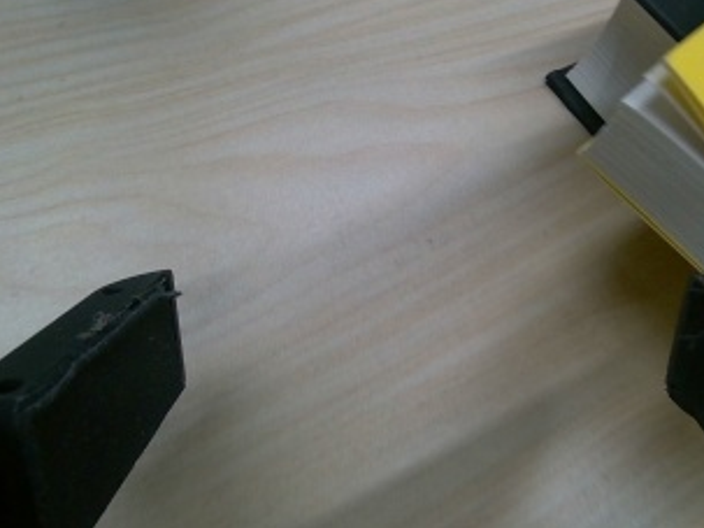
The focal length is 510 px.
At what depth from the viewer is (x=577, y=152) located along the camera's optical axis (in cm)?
14.5

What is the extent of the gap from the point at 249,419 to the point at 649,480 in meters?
0.090

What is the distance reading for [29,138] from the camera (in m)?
0.129

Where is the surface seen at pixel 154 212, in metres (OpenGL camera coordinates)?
(-0.048, 0.012, -0.124)

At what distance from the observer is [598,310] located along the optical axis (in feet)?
0.410

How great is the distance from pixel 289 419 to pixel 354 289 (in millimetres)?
33

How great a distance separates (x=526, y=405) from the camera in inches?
4.48

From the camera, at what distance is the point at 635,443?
4.42 inches

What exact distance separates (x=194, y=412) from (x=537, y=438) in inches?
2.96

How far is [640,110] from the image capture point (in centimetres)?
9.1

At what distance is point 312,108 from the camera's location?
14.2 cm

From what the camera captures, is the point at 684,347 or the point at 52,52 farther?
the point at 52,52

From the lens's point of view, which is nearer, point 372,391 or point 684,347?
point 684,347

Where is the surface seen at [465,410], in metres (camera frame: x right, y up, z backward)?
(0.026, -0.033, -0.112)

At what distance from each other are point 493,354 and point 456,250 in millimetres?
28

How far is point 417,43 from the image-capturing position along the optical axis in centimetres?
15.6

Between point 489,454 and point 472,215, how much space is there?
60mm

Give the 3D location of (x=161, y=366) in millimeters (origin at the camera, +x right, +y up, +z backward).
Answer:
(-29, -16, -79)

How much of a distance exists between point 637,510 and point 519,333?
4.5 cm

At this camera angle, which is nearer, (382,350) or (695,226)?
(695,226)

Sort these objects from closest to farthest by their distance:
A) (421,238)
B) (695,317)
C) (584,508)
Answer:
(695,317), (584,508), (421,238)

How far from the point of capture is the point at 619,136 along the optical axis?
98mm

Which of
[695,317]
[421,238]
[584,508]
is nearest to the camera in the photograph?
[695,317]
